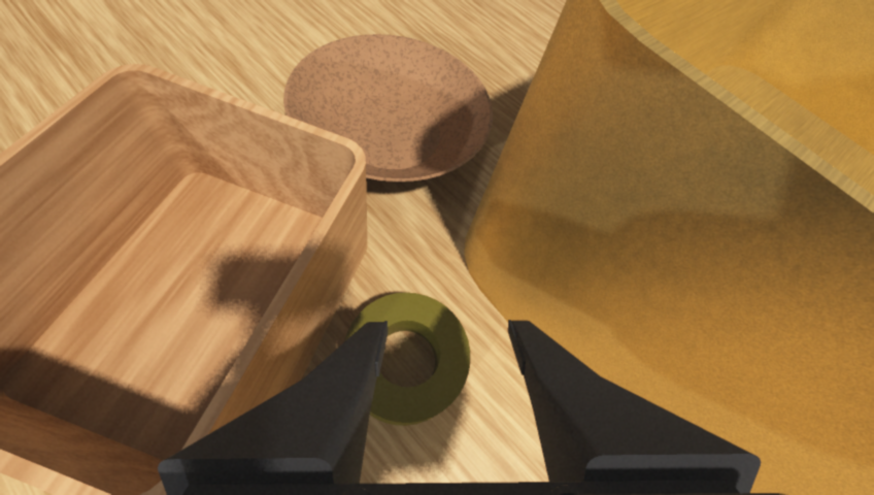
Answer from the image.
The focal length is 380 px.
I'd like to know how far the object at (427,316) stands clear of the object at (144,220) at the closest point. 14 mm
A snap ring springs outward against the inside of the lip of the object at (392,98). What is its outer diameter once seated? 127 mm
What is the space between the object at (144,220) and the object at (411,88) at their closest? 11 mm
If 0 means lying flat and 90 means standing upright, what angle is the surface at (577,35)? 90°
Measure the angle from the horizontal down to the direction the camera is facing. 60°
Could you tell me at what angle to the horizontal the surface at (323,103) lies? 41°
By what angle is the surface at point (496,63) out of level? 0°
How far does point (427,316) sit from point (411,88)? 176 mm
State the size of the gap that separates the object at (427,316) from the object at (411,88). 62 mm
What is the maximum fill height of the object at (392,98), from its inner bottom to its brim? 27 mm
